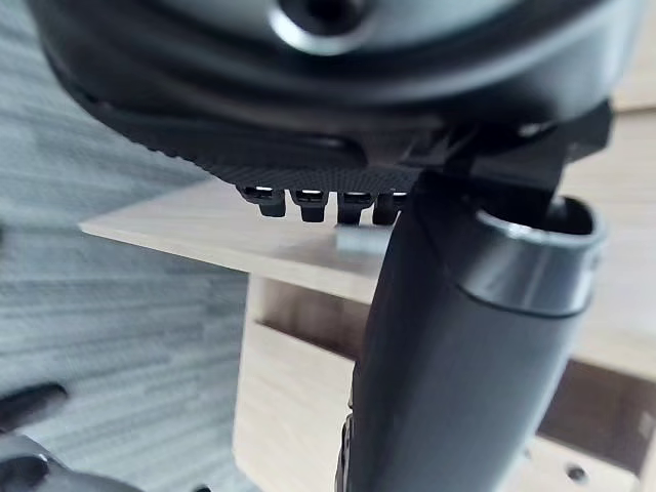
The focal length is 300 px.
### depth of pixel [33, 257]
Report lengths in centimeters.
52.7 cm.

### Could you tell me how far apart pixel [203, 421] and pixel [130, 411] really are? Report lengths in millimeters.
192 mm.

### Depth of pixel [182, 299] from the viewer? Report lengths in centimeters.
73.1 cm.

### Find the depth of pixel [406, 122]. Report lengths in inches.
1.8 in.

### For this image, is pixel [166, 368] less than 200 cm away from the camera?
Yes.

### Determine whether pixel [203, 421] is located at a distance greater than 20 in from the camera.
Yes.

